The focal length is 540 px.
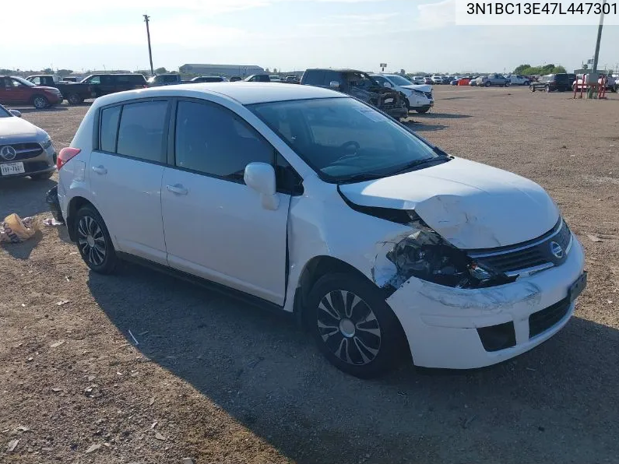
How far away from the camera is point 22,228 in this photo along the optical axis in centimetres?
659

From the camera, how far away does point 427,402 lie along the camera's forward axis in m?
3.32

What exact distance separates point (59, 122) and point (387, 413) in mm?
20997

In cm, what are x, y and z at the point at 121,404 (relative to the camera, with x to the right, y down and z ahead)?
(-117, 107, 339)

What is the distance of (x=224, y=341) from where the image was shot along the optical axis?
162 inches

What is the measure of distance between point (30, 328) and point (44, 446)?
1.64 meters

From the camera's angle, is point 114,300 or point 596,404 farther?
point 114,300

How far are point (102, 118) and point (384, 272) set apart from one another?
11.2 ft

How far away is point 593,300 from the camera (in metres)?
4.52

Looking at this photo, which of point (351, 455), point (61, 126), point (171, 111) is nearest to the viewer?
point (351, 455)

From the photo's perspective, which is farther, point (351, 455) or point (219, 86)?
point (219, 86)

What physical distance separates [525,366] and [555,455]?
0.85 meters

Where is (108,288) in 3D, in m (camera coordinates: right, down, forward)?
(-1.91, 0.54, 5.17)

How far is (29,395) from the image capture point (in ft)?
11.5

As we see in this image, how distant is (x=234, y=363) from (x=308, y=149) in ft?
5.21

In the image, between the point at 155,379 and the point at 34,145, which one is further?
the point at 34,145

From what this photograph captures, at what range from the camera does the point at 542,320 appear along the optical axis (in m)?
3.23

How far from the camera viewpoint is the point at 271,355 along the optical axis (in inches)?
153

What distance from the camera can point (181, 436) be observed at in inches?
122

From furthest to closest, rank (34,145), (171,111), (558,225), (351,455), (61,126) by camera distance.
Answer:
(61,126), (34,145), (171,111), (558,225), (351,455)

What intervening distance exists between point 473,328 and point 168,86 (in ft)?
11.3

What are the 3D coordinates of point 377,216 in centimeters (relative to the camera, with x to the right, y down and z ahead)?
(40, -10, 325)

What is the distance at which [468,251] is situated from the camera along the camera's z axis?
3.06m
